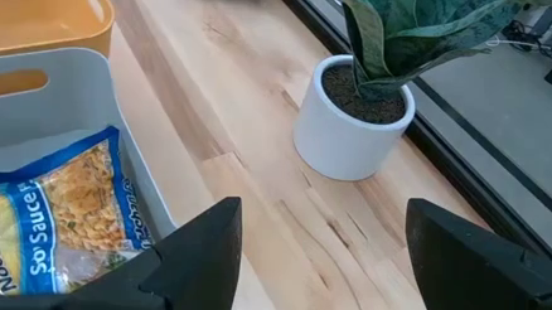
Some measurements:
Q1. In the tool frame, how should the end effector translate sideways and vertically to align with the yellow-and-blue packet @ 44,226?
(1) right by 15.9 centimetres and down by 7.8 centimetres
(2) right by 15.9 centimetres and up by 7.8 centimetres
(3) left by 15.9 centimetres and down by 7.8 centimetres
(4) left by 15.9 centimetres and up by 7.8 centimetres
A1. 3

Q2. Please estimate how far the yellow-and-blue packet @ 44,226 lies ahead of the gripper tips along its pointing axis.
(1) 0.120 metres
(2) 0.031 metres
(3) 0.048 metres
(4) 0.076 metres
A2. 1

